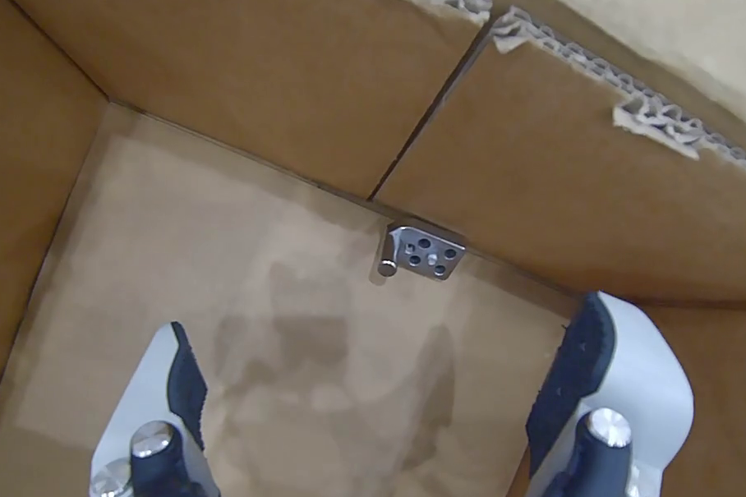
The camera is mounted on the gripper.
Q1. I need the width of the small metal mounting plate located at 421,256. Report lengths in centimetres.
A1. 2.7cm

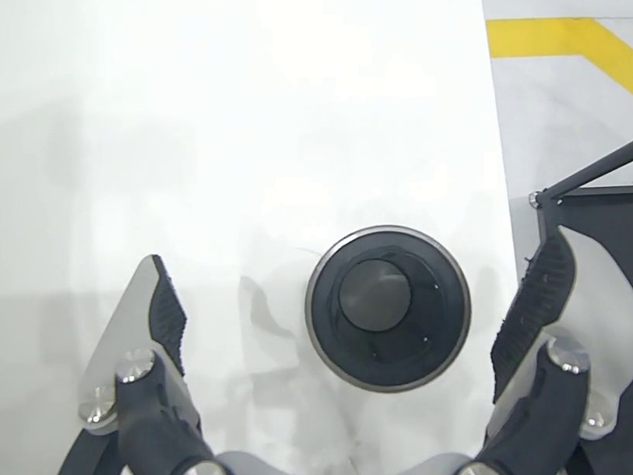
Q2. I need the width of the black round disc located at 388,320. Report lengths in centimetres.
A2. 4.9cm

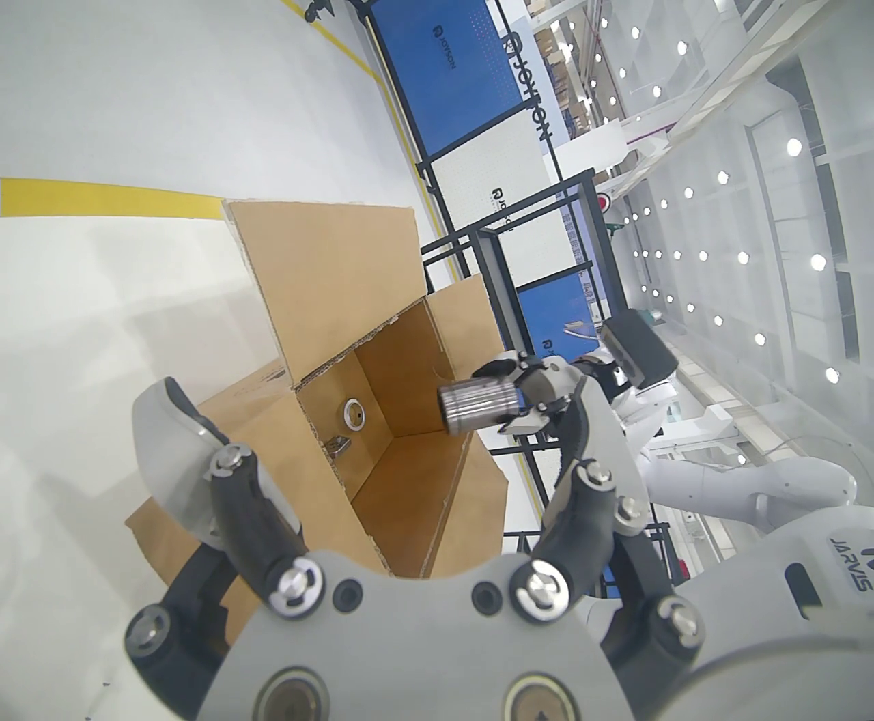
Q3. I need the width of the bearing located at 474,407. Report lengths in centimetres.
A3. 5.0cm

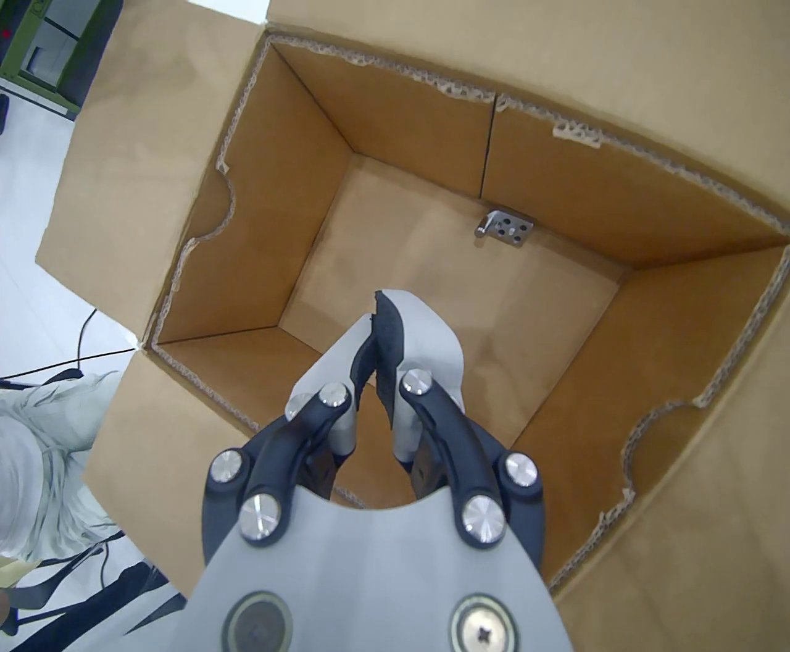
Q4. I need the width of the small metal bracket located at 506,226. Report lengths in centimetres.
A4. 2.6cm

